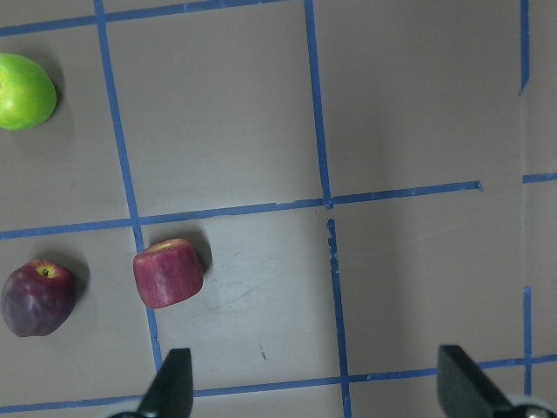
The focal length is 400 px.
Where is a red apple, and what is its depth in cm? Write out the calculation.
Position in the image: (167, 269)
Edge pixels: (135, 283), (199, 262)
Size in the image = √((199 - 135)² + (283 - 262)²) = 67 px
True size ≈ 7.2 cm
Depth = focal length × true size / size in the image = 400 × 7.2 / 67 = 43.0 cm
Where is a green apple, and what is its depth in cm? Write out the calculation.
Position in the image: (28, 91)
Edge pixels: (28, 59), (28, 127)
Size in the image = 127 - 59 = 68 px
True size ≈ 7.2 cm
Depth = focal length × true size / size in the image = 400 × 7.2 / 68 = 42.4 cm
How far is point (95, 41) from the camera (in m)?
0.463
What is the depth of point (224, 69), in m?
0.467
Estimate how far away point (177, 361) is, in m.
0.134
